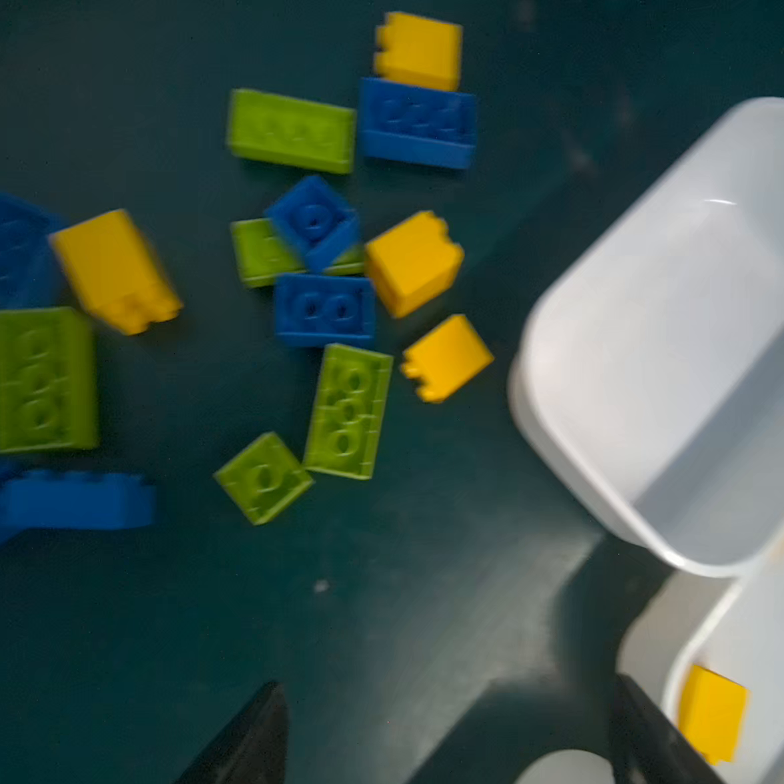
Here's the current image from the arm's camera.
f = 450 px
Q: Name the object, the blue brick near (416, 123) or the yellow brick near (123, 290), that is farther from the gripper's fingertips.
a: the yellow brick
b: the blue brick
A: b
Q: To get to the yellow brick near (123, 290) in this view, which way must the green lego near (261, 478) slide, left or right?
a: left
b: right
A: a
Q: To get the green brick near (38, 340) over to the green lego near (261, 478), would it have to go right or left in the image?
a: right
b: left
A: a
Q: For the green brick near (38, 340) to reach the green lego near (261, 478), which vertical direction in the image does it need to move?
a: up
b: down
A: b
